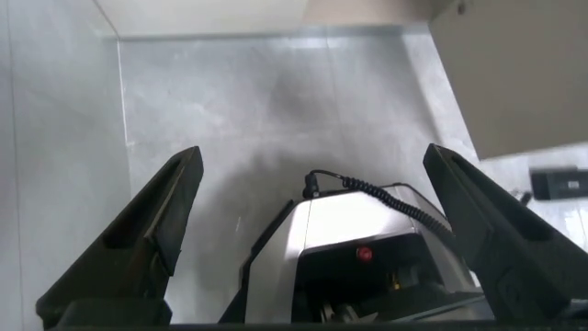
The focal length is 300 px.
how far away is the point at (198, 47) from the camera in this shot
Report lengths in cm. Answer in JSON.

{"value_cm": 80.1}

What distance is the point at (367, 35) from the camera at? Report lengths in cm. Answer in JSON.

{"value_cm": 90.8}

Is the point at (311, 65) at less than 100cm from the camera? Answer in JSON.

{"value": true}

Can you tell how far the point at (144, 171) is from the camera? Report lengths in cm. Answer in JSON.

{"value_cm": 74.1}

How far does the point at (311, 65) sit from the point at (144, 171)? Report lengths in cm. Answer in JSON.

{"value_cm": 53.4}

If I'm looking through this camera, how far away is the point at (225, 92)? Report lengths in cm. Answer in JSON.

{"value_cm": 80.3}

